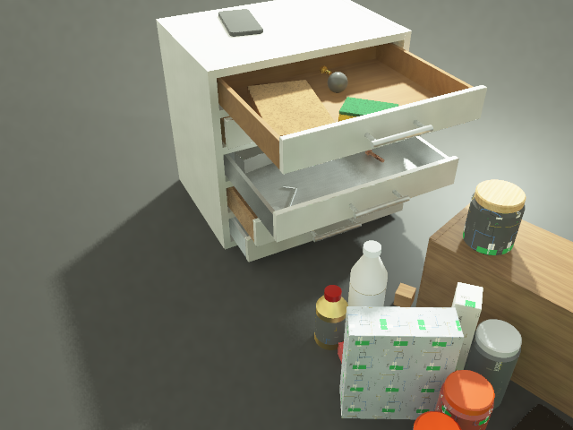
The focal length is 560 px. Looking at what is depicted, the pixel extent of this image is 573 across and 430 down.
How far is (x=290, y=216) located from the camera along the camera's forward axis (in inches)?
37.81

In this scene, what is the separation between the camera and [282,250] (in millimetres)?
1204

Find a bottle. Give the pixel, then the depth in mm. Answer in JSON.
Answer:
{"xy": [330, 318], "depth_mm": 961}

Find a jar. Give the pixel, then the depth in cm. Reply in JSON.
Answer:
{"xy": [494, 217], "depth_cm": 86.1}

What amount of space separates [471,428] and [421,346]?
0.436 ft

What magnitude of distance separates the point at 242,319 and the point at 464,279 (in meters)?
0.419

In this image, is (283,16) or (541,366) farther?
(283,16)

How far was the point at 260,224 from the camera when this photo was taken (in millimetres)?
1065

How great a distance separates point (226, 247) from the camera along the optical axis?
4.055ft

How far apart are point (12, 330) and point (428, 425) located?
0.775 metres

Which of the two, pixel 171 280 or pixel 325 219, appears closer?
pixel 325 219

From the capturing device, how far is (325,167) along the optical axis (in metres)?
1.172

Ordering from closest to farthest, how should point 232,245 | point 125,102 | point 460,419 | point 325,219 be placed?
point 460,419
point 325,219
point 232,245
point 125,102

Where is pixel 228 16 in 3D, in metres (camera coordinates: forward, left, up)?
(1.196, 0.124, 0.427)

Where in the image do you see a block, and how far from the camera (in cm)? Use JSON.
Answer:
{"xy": [405, 296], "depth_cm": 107.5}

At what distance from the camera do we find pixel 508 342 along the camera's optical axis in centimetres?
83.5

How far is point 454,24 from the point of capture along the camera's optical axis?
2.406m

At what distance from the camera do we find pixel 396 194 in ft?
3.410

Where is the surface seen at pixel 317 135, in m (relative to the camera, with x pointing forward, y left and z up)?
(0.851, -0.047, 0.121)

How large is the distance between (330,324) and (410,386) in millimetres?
181
